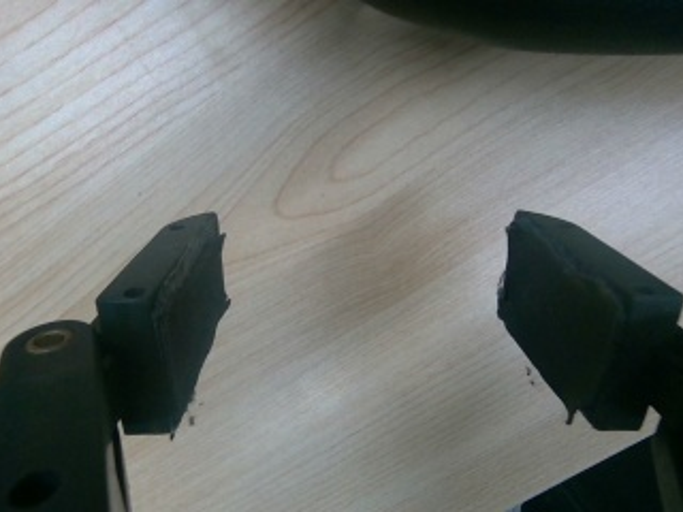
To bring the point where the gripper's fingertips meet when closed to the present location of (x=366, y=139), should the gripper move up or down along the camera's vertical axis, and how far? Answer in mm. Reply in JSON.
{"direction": "up", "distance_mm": 34}

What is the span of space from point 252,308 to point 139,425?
8.4 centimetres

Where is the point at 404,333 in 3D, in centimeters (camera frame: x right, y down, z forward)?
(2.1, 2.7, 15.9)

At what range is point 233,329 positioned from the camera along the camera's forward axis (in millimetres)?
162

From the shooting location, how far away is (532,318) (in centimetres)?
9.6

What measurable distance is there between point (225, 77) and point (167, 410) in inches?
4.49

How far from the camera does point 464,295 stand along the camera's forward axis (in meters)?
0.157

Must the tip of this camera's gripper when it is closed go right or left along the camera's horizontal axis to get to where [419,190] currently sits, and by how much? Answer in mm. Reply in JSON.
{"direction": "right", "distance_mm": 23}

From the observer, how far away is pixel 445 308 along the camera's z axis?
0.157 metres

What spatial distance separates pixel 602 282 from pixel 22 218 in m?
0.179

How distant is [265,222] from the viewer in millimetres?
157

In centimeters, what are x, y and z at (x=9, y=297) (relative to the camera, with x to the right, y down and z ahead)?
(-12.1, 1.5, 16.5)

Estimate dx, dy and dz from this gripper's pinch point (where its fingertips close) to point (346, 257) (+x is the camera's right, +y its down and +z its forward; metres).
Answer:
(-0.001, 0.005, 0.049)

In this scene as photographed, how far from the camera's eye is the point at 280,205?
156 millimetres

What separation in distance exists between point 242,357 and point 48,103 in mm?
110

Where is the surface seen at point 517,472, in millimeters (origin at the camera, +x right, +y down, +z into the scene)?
(62, 76, 163)

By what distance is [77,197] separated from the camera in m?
0.160

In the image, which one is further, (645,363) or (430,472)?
(430,472)

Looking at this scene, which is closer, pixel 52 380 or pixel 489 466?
pixel 52 380

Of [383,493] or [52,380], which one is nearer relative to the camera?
[52,380]

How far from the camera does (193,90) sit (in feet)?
0.504

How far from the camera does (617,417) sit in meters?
0.077

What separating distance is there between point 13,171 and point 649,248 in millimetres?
218

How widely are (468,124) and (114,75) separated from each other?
119 mm

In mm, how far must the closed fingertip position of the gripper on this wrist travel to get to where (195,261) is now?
37
